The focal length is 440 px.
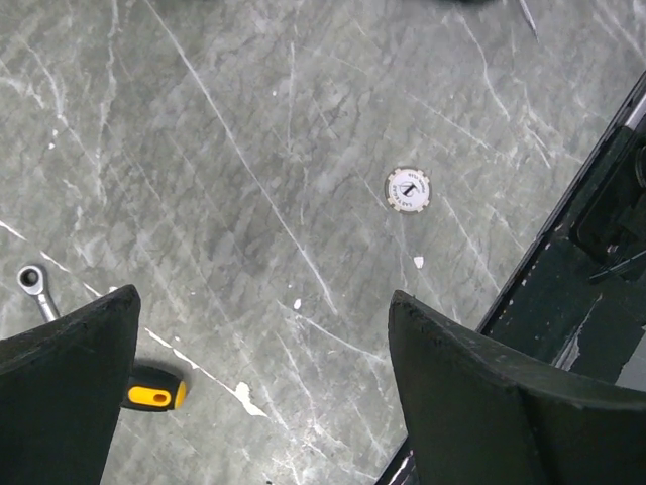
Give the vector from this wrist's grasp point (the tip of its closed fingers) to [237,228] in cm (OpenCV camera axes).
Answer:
(-4.7, -2.9, 19.3)

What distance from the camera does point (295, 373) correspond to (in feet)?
1.12

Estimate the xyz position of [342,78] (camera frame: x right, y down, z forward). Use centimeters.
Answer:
(1.6, -13.7, 36.7)

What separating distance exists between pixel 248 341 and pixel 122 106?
209mm

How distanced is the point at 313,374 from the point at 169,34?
11.64 inches

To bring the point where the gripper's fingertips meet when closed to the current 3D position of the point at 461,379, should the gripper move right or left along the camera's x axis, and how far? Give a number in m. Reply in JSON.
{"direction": "right", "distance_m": 0.048}

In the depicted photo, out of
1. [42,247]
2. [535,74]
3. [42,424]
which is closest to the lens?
[42,424]

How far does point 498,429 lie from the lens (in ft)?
0.25

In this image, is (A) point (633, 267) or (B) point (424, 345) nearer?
(B) point (424, 345)

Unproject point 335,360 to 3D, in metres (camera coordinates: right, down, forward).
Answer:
(0.009, 0.094, 0.349)

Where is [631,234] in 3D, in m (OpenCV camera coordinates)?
(0.261, -0.006, 0.395)

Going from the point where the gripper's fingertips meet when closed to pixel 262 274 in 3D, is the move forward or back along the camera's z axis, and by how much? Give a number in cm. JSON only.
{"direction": "forward", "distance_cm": 19.4}

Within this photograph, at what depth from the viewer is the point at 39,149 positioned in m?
0.32

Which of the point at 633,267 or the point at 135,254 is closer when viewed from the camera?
the point at 135,254

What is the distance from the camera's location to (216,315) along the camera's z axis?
1.092 ft

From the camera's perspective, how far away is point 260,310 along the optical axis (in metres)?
0.34

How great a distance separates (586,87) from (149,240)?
0.40 meters

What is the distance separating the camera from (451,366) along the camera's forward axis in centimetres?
9.6

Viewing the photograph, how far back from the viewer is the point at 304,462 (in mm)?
338

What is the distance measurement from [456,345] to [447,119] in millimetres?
321

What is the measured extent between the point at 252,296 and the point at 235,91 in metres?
0.17

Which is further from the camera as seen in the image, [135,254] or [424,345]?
[135,254]

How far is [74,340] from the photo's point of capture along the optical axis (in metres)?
0.09

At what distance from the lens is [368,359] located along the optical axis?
354mm

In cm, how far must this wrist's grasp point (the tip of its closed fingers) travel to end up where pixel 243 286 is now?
19.6

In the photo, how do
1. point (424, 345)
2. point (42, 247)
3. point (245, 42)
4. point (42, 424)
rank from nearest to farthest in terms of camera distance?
1. point (42, 424)
2. point (424, 345)
3. point (42, 247)
4. point (245, 42)

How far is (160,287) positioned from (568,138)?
0.37 meters
